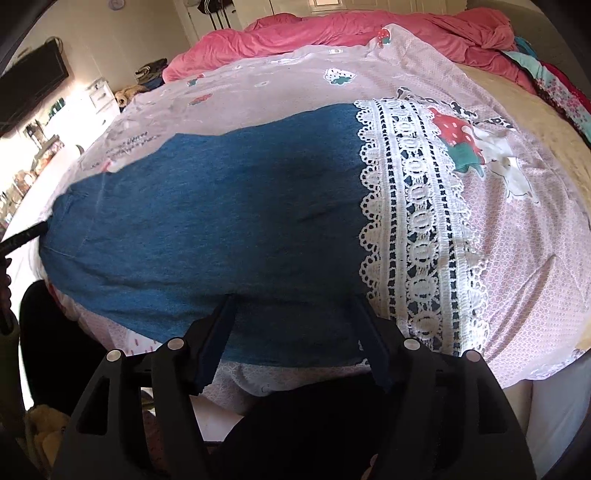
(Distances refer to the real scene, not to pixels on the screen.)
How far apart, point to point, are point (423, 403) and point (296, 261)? 0.095 m
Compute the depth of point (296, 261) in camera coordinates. 0.125 m
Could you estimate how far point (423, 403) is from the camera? 0.043 m
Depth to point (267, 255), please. 0.129 m
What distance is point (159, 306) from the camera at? 0.130 m
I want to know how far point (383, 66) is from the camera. 0.327 m
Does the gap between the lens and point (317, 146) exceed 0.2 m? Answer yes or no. No
